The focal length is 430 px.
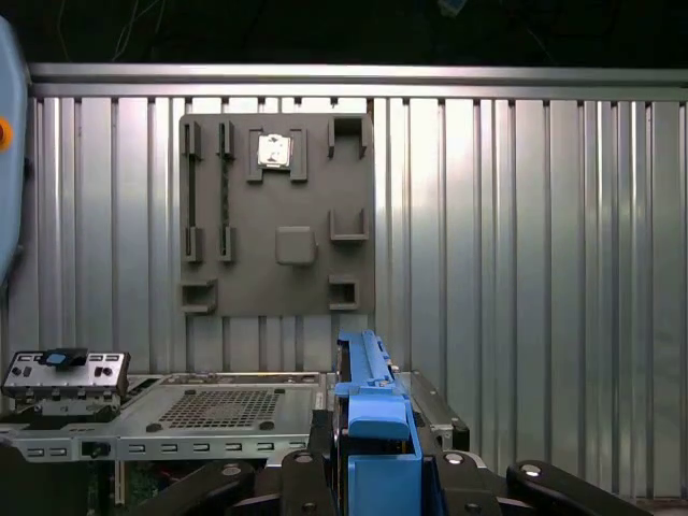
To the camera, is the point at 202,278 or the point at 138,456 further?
the point at 202,278

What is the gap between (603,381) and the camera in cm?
47.2

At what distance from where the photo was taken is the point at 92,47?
4.084ft

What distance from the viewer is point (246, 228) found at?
451 millimetres

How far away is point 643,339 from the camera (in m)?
0.474

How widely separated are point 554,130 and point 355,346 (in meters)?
0.396

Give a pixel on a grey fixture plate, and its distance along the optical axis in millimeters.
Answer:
(277, 215), 453 millimeters

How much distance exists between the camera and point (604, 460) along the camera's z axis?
472mm

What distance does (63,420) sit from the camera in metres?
0.319

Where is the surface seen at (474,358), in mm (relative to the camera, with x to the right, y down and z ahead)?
(144, 104, 467)

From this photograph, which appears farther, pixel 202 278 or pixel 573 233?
pixel 573 233

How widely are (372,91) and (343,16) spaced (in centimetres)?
97.6

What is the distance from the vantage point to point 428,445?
0.404 ft

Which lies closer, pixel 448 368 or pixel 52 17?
pixel 448 368

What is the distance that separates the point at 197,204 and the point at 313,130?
0.146 m

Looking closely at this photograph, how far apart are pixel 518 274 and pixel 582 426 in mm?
185

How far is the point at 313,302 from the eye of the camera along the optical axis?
456mm

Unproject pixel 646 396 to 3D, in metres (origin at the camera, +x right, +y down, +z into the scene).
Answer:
(0.341, 0.149, 0.474)
